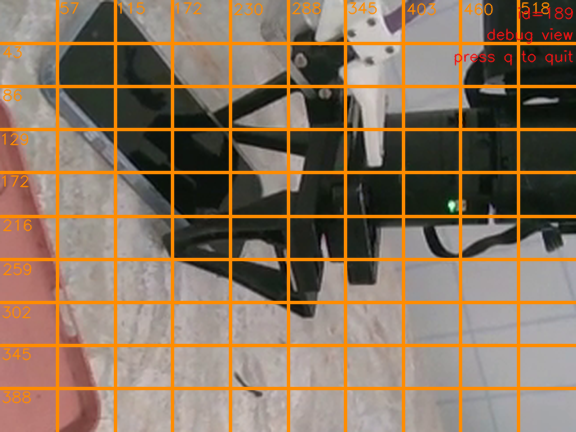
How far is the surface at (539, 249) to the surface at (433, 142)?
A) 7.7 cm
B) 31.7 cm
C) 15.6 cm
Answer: B
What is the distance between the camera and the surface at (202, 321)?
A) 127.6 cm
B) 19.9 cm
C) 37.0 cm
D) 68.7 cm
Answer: C
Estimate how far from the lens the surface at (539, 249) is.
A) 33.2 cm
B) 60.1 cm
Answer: B
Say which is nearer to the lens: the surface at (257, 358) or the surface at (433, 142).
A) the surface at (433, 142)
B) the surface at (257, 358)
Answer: A
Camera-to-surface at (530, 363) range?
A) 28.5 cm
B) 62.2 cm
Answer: B
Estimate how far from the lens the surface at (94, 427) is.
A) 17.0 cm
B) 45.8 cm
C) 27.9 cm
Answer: C
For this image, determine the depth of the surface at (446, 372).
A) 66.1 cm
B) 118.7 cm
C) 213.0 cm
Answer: A
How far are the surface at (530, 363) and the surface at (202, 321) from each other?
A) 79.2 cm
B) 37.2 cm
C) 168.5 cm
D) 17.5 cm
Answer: B
